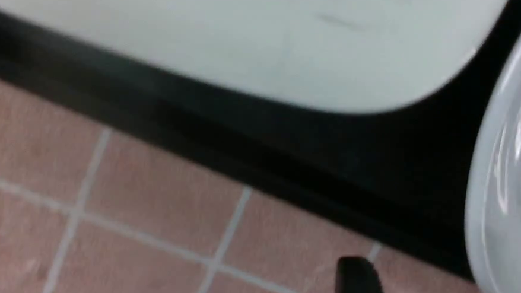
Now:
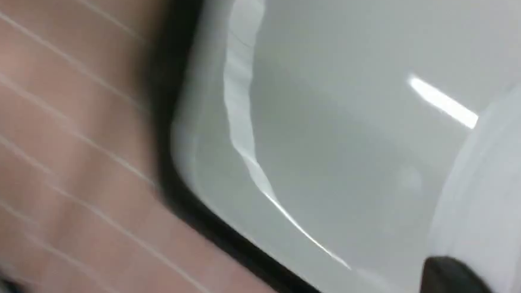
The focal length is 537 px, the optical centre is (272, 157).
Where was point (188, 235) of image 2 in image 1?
out of view
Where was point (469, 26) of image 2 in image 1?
out of view
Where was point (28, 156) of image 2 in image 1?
out of view
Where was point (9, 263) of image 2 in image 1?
out of view
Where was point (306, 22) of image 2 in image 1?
out of view
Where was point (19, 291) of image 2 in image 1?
out of view
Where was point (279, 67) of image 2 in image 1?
out of view
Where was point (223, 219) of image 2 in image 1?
out of view
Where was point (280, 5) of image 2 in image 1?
out of view
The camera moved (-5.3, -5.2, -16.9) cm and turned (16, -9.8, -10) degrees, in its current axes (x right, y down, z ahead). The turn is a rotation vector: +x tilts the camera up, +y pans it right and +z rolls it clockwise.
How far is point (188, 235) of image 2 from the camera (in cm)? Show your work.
Match in image 1: out of view, so can't triangulate
Depth by eye ≈ 35.4 cm
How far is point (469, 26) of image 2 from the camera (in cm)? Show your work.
Match in image 1: out of view, so can't triangulate
Depth by eye ≈ 31.3 cm
